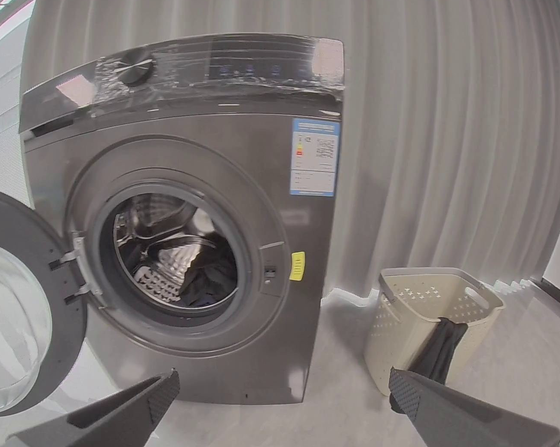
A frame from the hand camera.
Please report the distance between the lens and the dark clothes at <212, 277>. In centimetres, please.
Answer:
51.8 centimetres
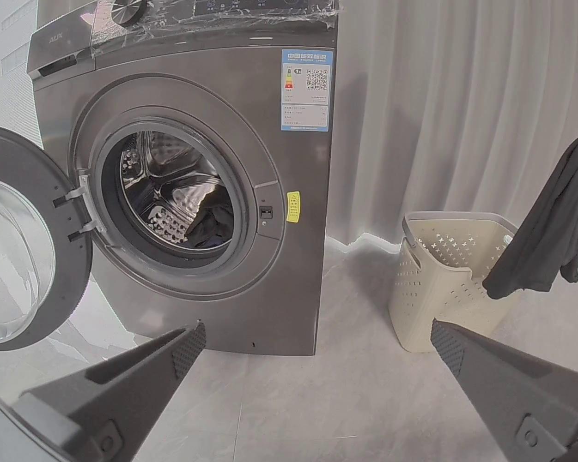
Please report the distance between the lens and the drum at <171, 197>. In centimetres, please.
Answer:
74.7 centimetres
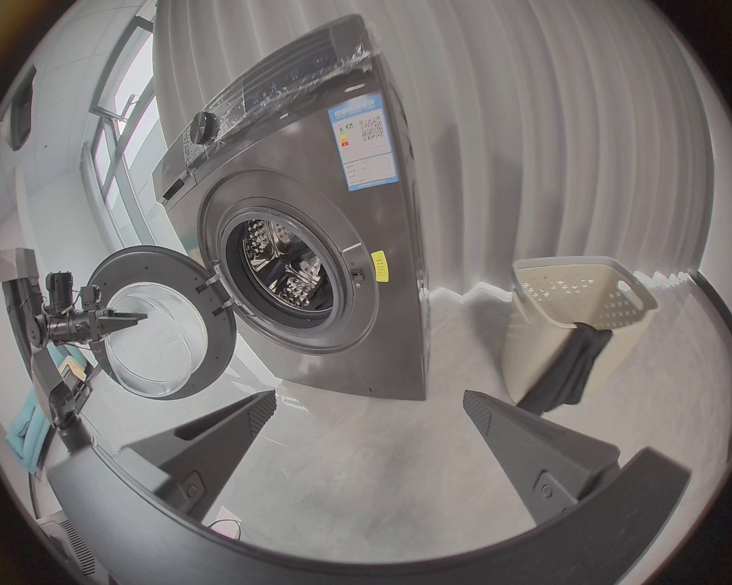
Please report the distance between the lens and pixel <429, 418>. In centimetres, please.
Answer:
52.2 centimetres
